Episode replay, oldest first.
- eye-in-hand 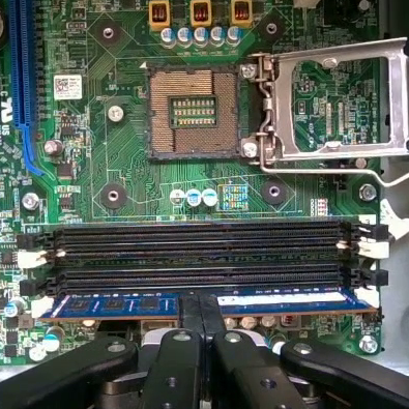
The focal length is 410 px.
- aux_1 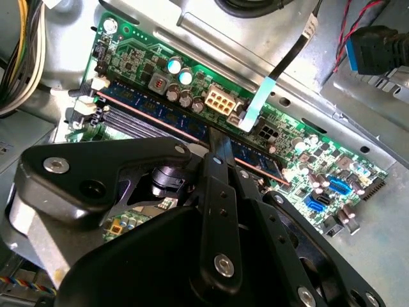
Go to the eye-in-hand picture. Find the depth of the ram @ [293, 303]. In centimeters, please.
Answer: Around 17.2 cm.
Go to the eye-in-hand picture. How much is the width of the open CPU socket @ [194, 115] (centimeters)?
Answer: Around 4.0 cm.
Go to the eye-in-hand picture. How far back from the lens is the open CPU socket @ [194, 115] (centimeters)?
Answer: Around 18.9 cm.
